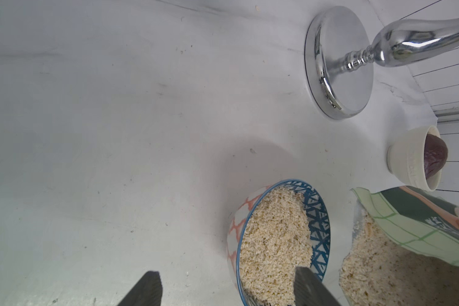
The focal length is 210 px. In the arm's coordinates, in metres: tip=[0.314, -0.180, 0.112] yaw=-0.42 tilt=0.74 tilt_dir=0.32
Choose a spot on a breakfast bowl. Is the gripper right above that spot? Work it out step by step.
Breakfast bowl: at (319, 218)
Where the gripper would land: (154, 223)
Error right in the picture: about 0.149 m
Error up in the picture: about -0.005 m, ignoring height (the point only appears above the landing spot because of the viewpoint)
Picture right, in the arm's axes = (cos(yaw), sin(yaw)) = (cos(-0.42), sin(-0.42)) = (0.913, -0.408)
Picture up, in the arm's axes = (-sin(yaw), cos(yaw)) = (0.408, 0.913)
Move = error right * picture right + error up * picture up = 0.149 * (0.913, -0.408) + (-0.005) * (0.408, 0.913) = (0.134, -0.065) m
Target = tip + move = (0.314, -0.180) + (0.134, -0.065) = (0.448, -0.245) m
Length of the move = sqrt(0.134^2 + (-0.065)^2) = 0.149 m
Lined up (within 0.02 m)? 0.149 >= 0.02, so no
